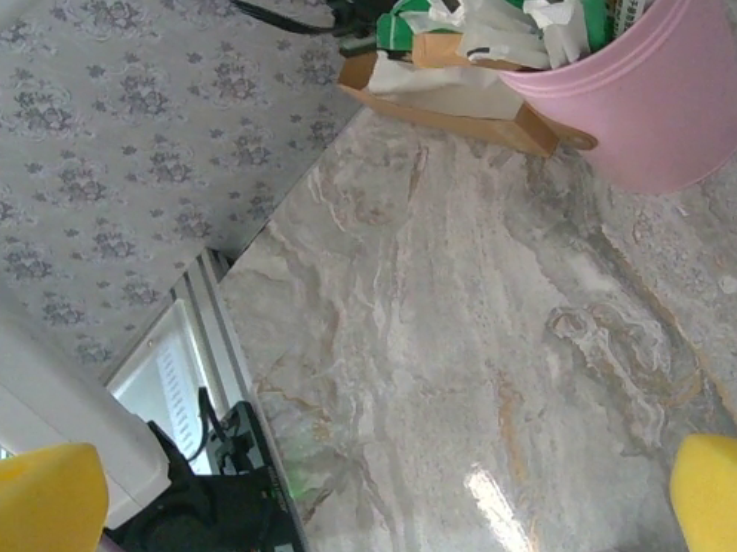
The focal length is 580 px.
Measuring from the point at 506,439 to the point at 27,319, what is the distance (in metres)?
0.300

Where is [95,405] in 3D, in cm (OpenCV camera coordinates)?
(-16.5, 7.8, 35.6)

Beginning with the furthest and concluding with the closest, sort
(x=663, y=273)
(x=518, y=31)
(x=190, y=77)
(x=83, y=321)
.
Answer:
(x=83, y=321) > (x=190, y=77) > (x=663, y=273) > (x=518, y=31)

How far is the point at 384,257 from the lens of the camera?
508 mm

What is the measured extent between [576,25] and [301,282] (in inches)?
15.67

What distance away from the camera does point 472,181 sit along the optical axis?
1.527 ft

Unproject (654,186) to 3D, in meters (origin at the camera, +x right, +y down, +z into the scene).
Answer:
(0.179, -0.056, 0.354)

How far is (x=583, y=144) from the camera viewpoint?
1.060 ft

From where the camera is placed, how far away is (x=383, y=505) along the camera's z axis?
445 millimetres

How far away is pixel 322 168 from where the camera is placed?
1.956ft

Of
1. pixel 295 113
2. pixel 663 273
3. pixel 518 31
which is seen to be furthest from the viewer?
pixel 295 113

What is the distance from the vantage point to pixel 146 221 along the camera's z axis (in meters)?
0.644

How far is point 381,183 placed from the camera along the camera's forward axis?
533mm

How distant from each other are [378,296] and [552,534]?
0.226 meters

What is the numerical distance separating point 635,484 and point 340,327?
270 millimetres

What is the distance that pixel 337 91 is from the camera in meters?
0.627

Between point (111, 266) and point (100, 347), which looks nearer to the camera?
point (111, 266)

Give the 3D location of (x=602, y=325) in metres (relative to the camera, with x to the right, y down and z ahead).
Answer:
(0.150, 0.032, 0.368)

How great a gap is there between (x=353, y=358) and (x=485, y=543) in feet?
0.596

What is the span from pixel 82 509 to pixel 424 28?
216 mm

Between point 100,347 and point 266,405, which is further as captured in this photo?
point 100,347

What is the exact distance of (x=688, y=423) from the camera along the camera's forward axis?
1.061 feet

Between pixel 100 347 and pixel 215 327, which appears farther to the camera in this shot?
pixel 100 347
